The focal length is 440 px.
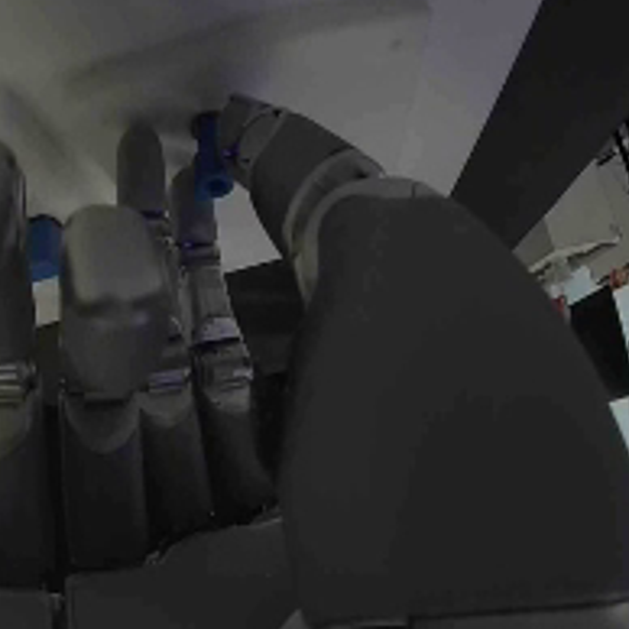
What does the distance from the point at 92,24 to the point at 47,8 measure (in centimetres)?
1.3

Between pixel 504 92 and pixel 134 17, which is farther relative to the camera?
pixel 504 92

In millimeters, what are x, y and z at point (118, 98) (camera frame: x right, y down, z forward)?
(-56, -49, 111)

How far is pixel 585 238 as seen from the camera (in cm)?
145.7

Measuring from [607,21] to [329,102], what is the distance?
4.78 inches

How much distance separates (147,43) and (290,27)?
40 mm

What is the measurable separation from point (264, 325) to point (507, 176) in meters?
0.232

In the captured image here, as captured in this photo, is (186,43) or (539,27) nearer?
(186,43)

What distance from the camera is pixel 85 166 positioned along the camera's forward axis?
0.444ft

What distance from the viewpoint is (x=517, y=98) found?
0.176 metres

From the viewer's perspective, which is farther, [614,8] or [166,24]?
[614,8]

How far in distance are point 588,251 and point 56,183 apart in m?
1.837

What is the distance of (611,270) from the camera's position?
7.760ft

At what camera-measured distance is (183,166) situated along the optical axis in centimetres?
14.5

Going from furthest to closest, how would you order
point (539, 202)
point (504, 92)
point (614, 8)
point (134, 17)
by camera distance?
point (539, 202)
point (504, 92)
point (614, 8)
point (134, 17)

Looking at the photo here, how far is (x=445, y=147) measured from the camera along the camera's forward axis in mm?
197

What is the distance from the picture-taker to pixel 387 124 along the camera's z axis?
160mm

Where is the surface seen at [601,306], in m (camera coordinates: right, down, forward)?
(1.067, -0.005, 1.440)

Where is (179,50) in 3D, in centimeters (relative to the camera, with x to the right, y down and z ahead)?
(-3.6, -5.7, 10.6)

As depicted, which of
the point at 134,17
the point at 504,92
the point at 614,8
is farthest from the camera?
the point at 504,92

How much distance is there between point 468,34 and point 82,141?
132 mm

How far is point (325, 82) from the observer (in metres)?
0.130

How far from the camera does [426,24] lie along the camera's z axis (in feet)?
0.382
